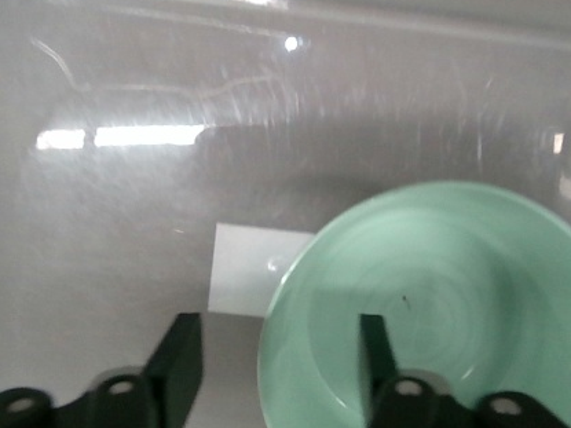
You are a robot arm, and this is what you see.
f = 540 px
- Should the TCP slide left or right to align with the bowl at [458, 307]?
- right
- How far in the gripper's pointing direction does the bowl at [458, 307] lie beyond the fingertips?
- around 5.4 cm
